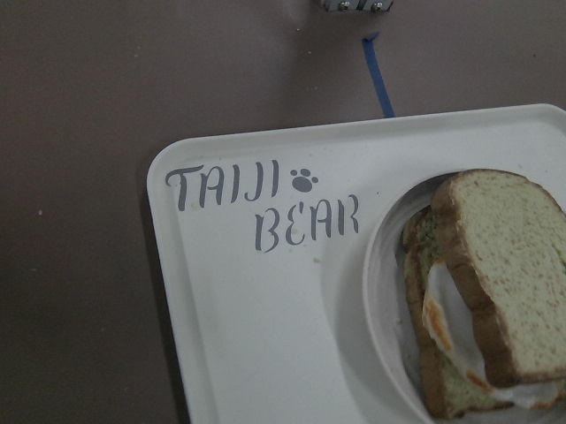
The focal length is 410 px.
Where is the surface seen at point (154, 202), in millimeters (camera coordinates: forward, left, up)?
(262, 82, 7)

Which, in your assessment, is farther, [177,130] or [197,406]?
[177,130]

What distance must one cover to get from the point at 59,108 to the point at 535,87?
0.41 metres

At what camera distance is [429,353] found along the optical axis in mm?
256

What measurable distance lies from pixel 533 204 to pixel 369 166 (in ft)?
0.37

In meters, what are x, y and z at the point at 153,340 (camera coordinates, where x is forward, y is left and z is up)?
(0.239, 0.076, -0.074)

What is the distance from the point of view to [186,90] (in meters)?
0.30

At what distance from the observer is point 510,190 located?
0.27 metres

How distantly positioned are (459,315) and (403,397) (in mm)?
61

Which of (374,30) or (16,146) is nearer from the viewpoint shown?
(16,146)

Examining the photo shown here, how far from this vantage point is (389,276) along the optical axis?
11.04 inches

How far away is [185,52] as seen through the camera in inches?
12.35

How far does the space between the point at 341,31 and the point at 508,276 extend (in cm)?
24.3

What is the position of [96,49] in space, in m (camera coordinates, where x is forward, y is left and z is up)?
(0.297, 0.135, 0.120)

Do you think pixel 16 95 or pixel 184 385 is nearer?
pixel 184 385

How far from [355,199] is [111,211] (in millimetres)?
166

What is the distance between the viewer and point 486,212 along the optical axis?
0.26 meters

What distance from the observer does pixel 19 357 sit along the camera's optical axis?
22.2 cm

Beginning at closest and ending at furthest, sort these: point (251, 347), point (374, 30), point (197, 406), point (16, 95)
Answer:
point (197, 406), point (251, 347), point (16, 95), point (374, 30)

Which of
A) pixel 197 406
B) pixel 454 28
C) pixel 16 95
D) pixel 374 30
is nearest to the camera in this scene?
pixel 197 406

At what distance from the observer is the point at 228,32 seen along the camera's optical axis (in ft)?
1.08

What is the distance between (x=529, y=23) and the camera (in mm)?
424

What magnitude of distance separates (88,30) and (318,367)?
0.939 feet
